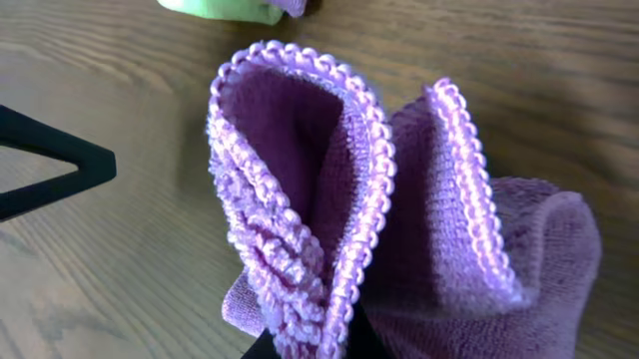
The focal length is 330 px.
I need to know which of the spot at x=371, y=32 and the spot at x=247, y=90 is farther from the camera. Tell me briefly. Probably the spot at x=371, y=32.
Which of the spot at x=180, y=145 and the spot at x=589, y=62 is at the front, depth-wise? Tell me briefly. The spot at x=589, y=62, it seems.
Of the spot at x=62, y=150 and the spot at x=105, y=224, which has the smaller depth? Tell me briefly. The spot at x=62, y=150, by the look of it.
